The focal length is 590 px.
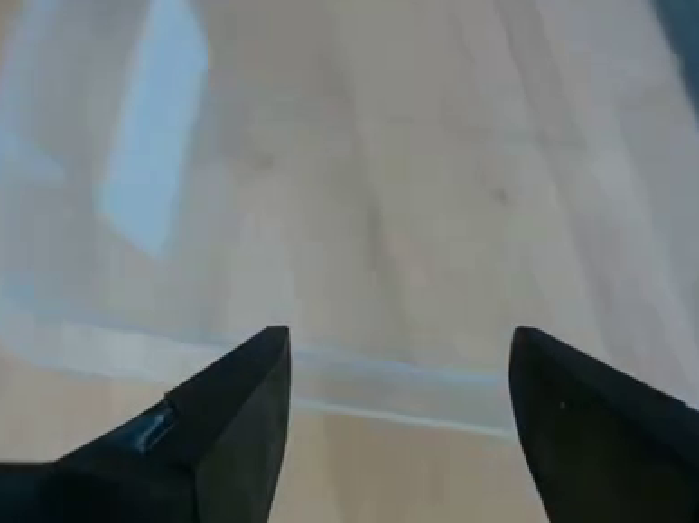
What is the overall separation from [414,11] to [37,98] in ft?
0.71

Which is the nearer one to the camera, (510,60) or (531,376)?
(531,376)

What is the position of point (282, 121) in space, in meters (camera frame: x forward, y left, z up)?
(0.314, 0.036, 0.076)

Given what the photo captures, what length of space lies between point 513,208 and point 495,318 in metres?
0.06

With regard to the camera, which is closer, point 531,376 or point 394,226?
point 531,376

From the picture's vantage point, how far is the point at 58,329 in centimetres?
27.4

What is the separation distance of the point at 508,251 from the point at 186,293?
163mm

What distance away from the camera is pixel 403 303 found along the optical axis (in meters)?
0.29

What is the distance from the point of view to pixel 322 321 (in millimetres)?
284

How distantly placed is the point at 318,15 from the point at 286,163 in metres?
0.10

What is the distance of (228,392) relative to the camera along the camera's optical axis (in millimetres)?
77

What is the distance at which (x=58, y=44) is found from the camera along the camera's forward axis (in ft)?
1.04

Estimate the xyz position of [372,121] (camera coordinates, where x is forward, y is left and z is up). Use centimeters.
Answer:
(31.8, -1.2, 7.6)

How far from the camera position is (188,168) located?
0.991 ft

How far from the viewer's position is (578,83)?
0.33 m

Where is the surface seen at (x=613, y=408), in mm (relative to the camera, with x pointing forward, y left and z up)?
(74, -33, -18)

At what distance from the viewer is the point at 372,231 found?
29.9cm

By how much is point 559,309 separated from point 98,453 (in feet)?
0.87

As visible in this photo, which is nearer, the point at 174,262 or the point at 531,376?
the point at 531,376

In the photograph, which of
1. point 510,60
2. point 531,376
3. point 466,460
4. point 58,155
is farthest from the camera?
point 510,60

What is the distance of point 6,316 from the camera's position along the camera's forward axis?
0.27 m

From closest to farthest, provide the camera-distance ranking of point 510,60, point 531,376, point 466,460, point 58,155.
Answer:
point 531,376 → point 466,460 → point 58,155 → point 510,60
